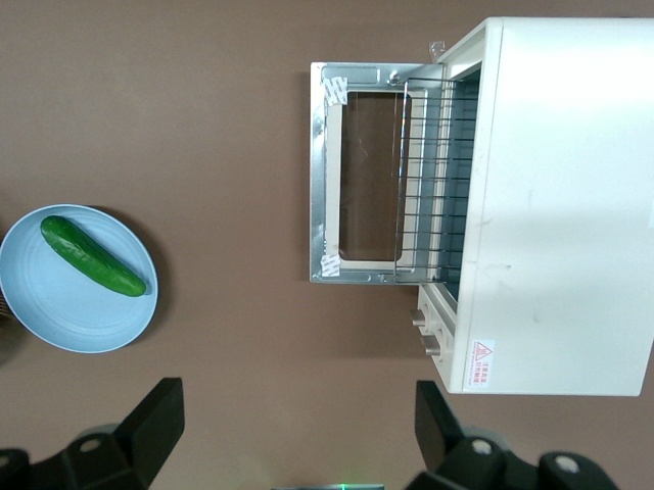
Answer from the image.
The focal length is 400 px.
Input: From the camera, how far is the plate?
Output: 0.592 m
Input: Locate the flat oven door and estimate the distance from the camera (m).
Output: (319, 173), 0.520 m
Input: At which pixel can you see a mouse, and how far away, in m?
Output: no mouse in this image
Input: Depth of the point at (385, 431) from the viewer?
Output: 0.663 m
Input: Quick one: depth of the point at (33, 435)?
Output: 0.653 m
